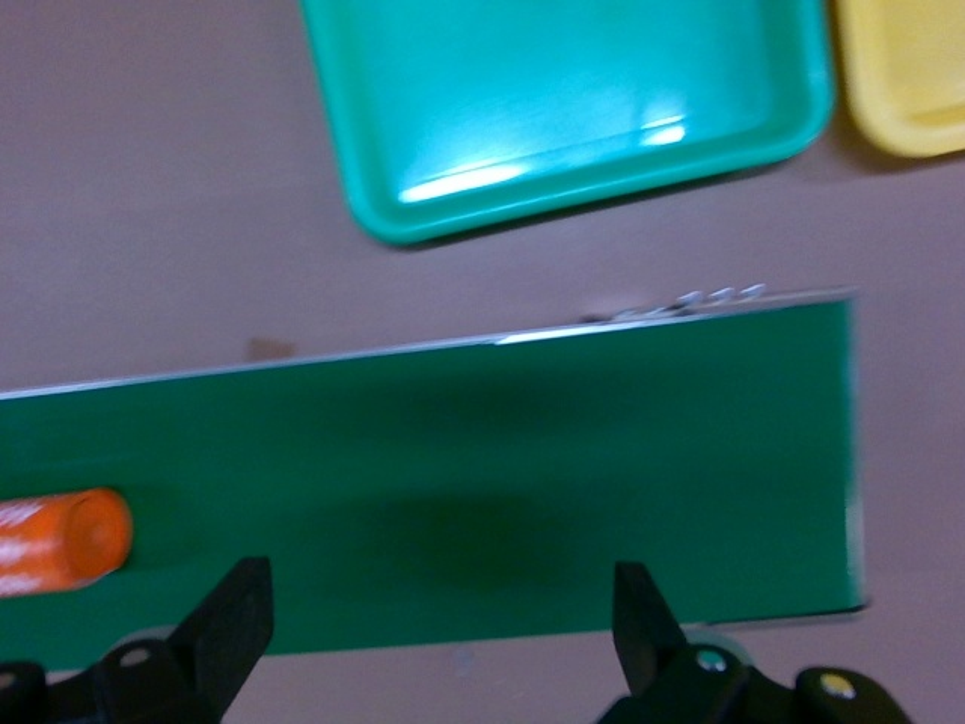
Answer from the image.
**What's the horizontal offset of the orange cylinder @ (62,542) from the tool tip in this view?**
left: 0.179 metres

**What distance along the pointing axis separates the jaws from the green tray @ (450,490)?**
0.117 metres

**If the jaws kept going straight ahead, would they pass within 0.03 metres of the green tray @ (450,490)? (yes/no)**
yes

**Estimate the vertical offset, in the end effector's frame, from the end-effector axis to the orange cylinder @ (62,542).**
down: 0.031 metres

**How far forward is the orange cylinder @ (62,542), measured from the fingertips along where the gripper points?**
0.095 metres

